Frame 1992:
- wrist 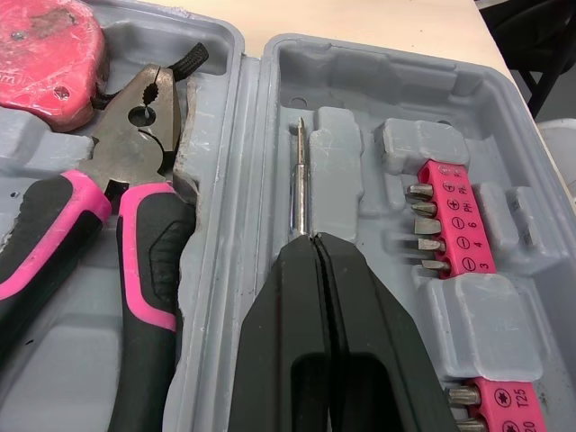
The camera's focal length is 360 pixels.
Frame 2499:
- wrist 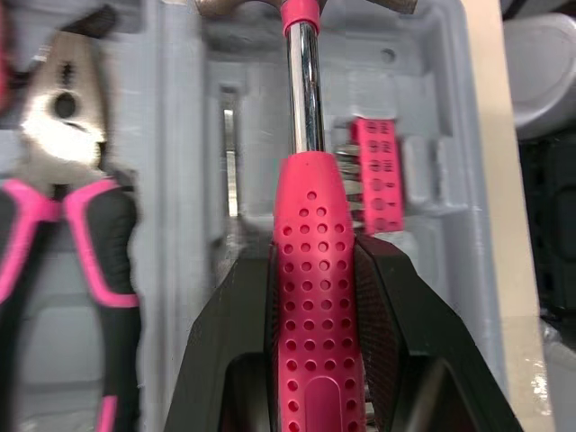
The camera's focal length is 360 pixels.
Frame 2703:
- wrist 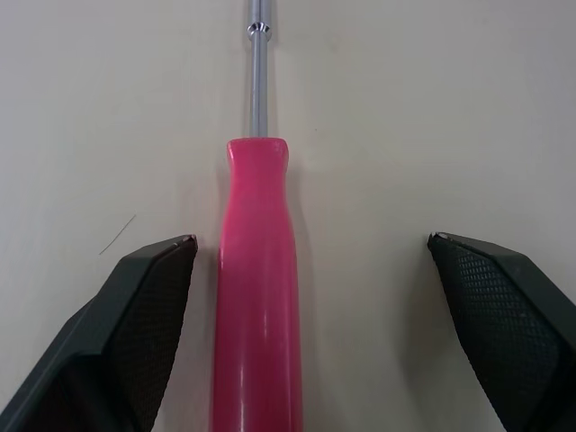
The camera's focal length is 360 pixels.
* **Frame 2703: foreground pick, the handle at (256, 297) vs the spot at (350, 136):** The handle at (256, 297)
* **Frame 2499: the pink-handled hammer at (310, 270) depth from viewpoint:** 8.7 cm
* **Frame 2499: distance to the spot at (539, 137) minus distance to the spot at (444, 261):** 14.0 cm
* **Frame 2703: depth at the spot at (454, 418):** 8.4 cm
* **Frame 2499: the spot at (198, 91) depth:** 12.8 cm
